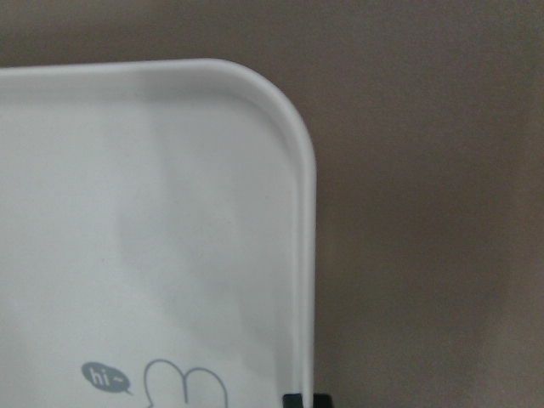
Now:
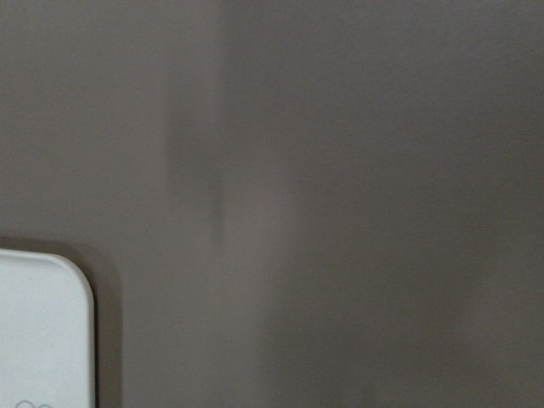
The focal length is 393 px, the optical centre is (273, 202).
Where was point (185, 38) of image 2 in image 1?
out of view
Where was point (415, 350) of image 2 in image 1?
out of view
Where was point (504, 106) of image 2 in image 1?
out of view
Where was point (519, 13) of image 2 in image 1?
out of view
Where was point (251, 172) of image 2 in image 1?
out of view
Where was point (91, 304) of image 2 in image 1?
[320, 169]
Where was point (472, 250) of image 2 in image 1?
out of view
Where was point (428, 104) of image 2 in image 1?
out of view
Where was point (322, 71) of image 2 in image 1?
out of view
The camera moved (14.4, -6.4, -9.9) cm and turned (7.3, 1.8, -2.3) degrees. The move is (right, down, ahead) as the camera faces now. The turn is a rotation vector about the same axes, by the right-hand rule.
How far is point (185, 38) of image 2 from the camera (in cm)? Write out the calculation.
In image 1: out of view, so can't triangulate
Estimated depth ≈ 24.7 cm
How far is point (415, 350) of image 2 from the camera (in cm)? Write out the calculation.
In image 1: out of view, so can't triangulate
Estimated depth ≈ 23.1 cm
